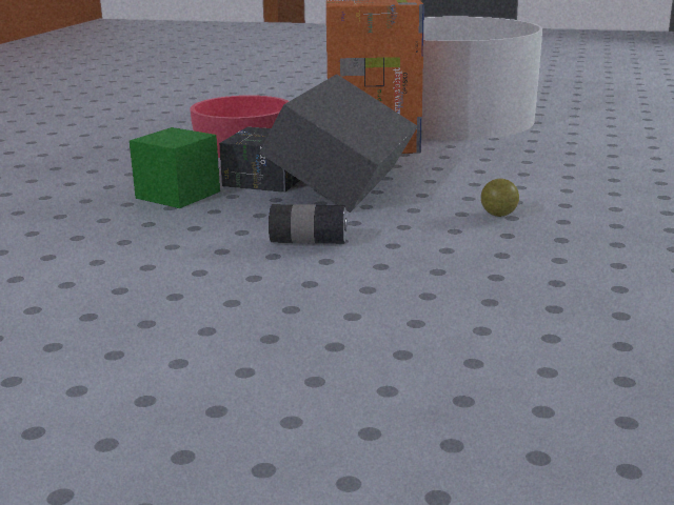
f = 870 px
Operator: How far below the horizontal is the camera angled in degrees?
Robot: 22°
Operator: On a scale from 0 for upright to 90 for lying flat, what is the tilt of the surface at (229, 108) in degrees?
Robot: 4°
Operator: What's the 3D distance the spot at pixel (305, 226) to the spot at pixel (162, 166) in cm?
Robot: 14.4 centimeters
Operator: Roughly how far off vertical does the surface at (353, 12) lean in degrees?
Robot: 1°
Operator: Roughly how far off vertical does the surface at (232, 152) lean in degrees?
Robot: 0°
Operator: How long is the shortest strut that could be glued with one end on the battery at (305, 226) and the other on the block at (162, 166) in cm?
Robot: 9.5 centimeters
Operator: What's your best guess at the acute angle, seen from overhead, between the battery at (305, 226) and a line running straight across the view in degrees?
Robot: 5°
